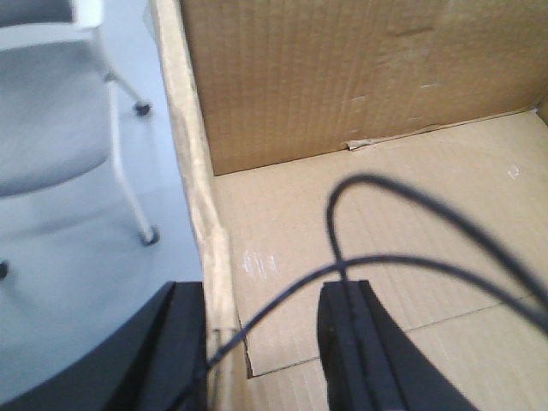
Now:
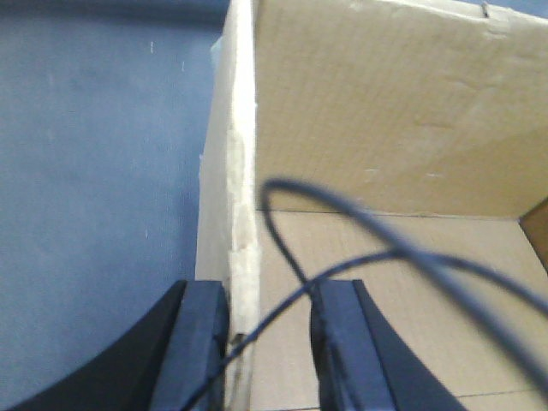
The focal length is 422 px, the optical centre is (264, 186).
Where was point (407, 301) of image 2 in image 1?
[402, 240]
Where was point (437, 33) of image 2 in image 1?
out of view
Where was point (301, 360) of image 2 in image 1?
[304, 325]
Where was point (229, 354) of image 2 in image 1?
on the gripper
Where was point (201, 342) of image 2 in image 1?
on the gripper
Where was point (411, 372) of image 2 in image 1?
on the gripper
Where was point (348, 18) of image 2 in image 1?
out of view
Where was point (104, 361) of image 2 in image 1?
on the gripper
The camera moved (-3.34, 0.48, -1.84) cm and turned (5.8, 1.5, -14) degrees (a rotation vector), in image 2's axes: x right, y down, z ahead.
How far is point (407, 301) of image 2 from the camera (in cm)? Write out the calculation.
Match in image 1: (402, 240)
Lens distortion: small
Without the rotation = (402, 240) rotated by (-5.8, -1.5, 14) degrees = (370, 314)
Disparity in x = 370 - 407 = -37 px
Pixels from centre = 370 - 264 = 106 px
Depth = (focal length * move right - pixels from centre * move ahead) / disparity = (422 * (-3.34) - 106 * (-1.84)) / (-37) = (-1409.48 - (-195.04)) / (-37) = -1214.44 / (-37) = 32.8 cm
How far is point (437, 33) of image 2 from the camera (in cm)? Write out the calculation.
Match in image 1: out of view, so can't triangulate
Estimated depth ≈ 25.2 cm
